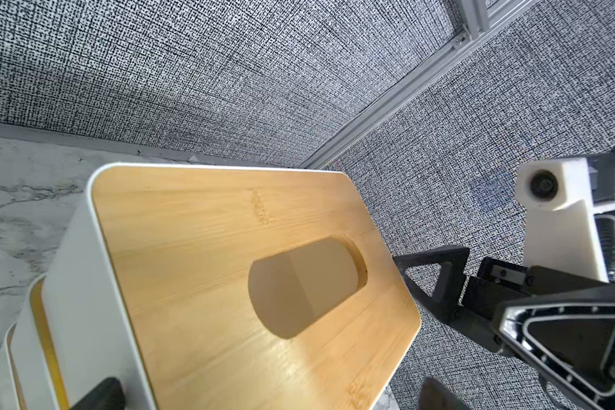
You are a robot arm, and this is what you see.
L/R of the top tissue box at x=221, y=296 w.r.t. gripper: left
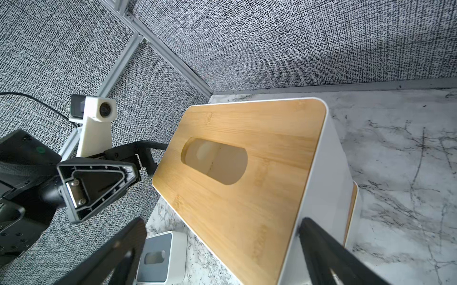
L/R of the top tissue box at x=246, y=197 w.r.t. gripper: right
